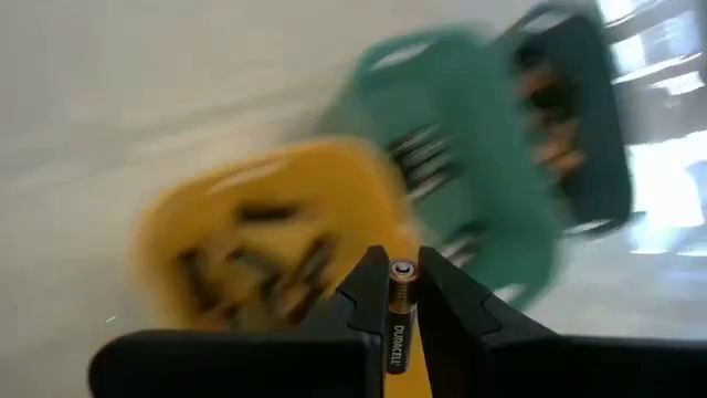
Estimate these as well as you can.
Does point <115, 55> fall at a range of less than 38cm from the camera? yes
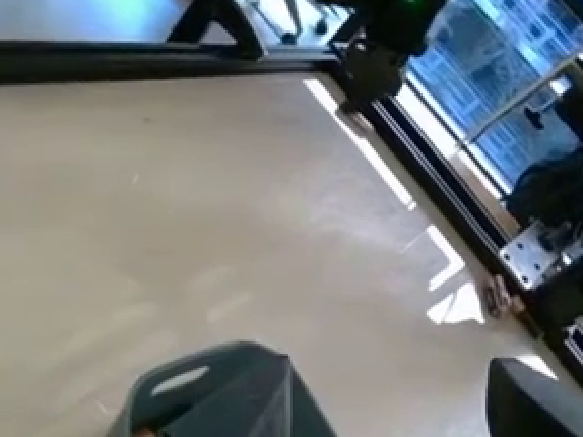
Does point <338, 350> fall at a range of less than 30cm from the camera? no
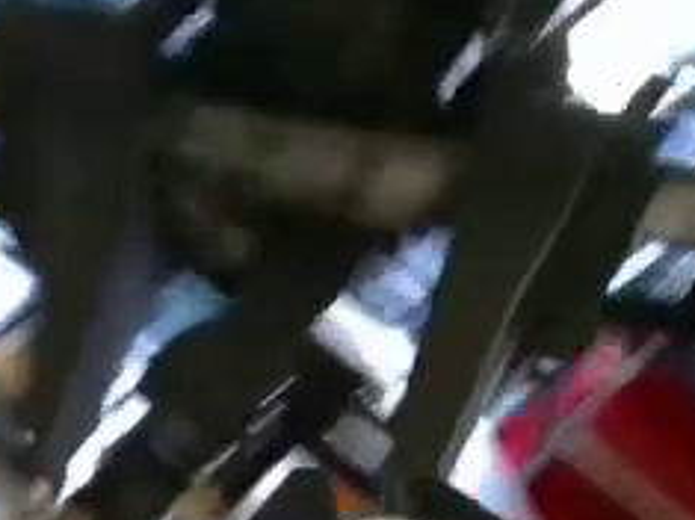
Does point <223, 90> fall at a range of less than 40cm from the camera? yes
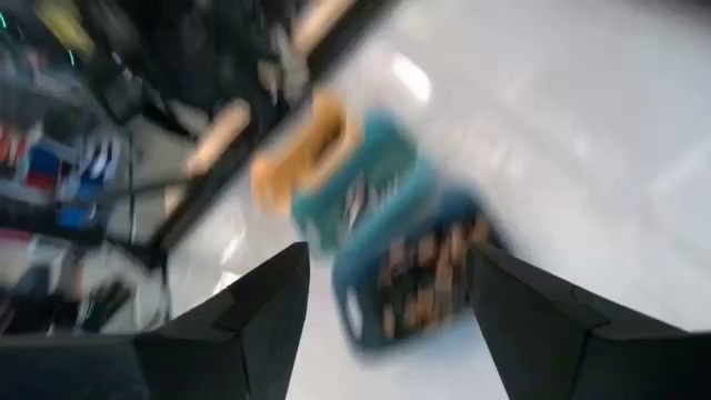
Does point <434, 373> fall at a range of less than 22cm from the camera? no
